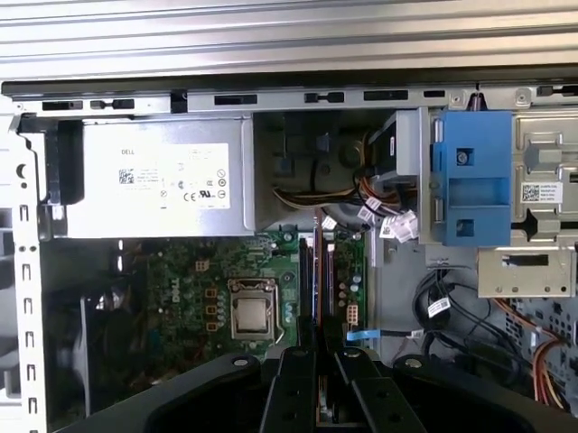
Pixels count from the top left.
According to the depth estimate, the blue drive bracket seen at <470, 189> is 8.6 inches from the camera.
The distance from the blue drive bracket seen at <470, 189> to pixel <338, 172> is 6.9 inches.
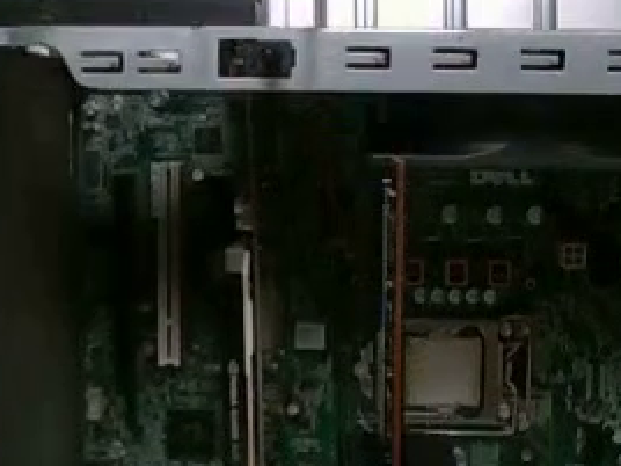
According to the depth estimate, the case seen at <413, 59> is 9.1 inches from the camera.
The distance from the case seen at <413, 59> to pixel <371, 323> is 7.3 inches.
